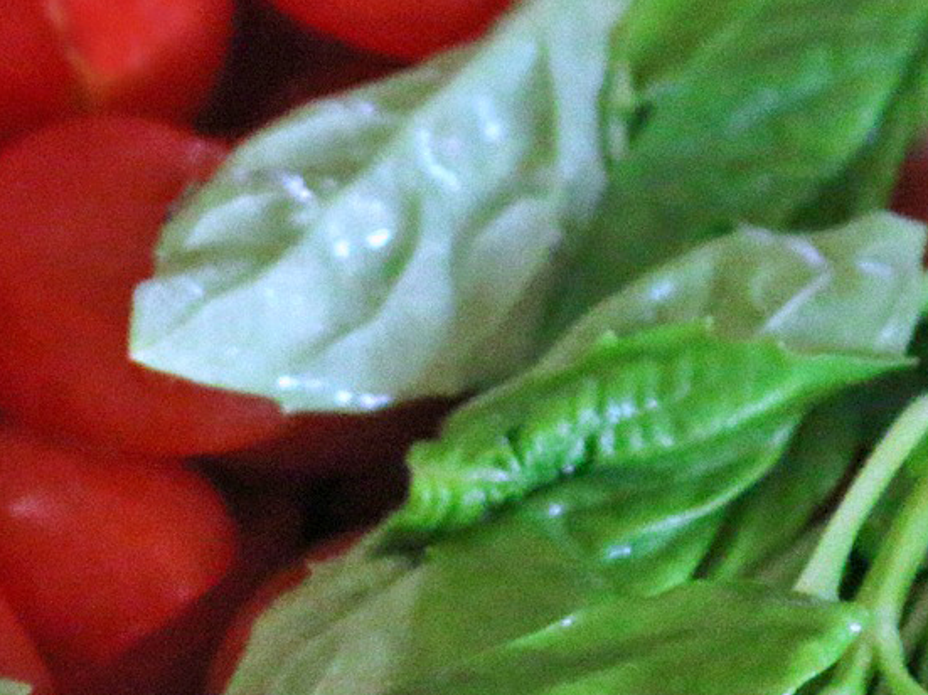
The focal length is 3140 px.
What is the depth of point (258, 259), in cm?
22.0
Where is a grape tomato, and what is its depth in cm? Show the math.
Position in the image: (78, 288)
Edges: (32, 132), (130, 450)
Size in pixels = √((130 - 32)² + (450 - 132)²) = 333 px
True size ≈ 2.5 cm
Depth = focal length × true size / size in pixels = 3140 × 2.5 / 333 = 23.6 cm
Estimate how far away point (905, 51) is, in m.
0.249
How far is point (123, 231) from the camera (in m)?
0.230
